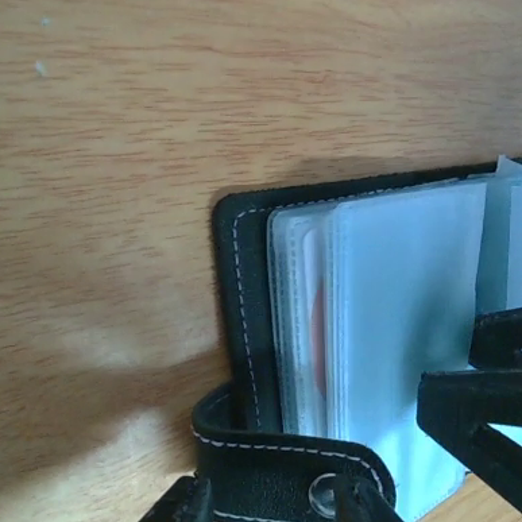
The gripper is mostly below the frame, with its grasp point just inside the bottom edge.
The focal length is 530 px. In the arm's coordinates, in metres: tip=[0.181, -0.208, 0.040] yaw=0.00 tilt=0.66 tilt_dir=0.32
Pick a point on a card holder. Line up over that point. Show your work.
Card holder: at (266, 471)
Where the gripper would land: (234, 473)
Error right in the picture ≈ 0.005 m
Error up in the picture ≈ 0.000 m
Picture right, in the arm's axes = (cos(yaw), sin(yaw)) = (cos(0.00), sin(0.00)) = (1.000, 0.000)
Picture up, in the arm's axes = (-sin(yaw), cos(yaw)) = (0.000, 1.000)
Move = error right × picture right + error up × picture up = 0.005 × (1.000, 0.000) + 0.000 × (0.000, 1.000) = (0.005, 0.000) m
Goal = tip + move = (0.181, -0.208) + (0.005, 0.000) = (0.186, -0.208) m
Distance to move = √(0.005² + 0.000²) = 0.005 m
Lined up to begin with (within 0.02 m)? 0.005 < 0.02, so yes
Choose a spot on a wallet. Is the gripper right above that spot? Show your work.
Wallet: at (356, 282)
Where the gripper would land: (234, 473)
Error right in the picture ≈ 0.033 m
Error up in the picture ≈ 0.035 m
Picture right, in the arm's axes = (cos(yaw), sin(yaw)) = (cos(0.00), sin(0.00)) = (1.000, 0.000)
Picture up, in the arm's axes = (-sin(yaw), cos(yaw)) = (0.000, 1.000)
Move = error right × picture right + error up × picture up = 0.033 × (1.000, 0.000) + 0.035 × (0.000, 1.000) = (0.033, 0.035) m
Goal = tip + move = (0.181, -0.208) + (0.033, 0.035) = (0.214, -0.173) m
Distance to move = √(0.033² + 0.035²) = 0.048 m
Lined up (within 0.02 m)? 0.048 ≥ 0.02, so no
